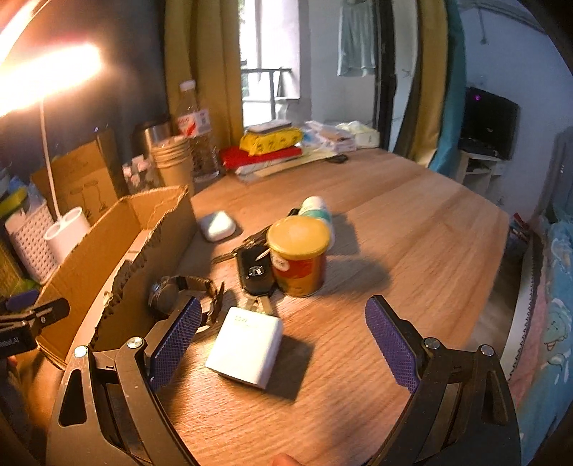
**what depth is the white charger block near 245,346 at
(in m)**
About 0.146 meters.

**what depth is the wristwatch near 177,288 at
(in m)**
About 0.206 meters.

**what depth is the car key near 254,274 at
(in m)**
About 0.221 meters.

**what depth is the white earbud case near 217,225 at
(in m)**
About 0.286 meters.

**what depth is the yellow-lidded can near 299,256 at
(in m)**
About 0.179 meters.

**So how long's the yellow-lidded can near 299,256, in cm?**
About 8.1 centimeters.

